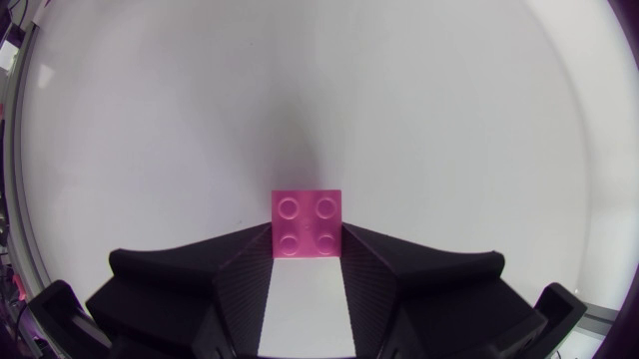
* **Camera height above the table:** 13.0 centimetres.
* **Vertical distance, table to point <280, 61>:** 0.0 centimetres.
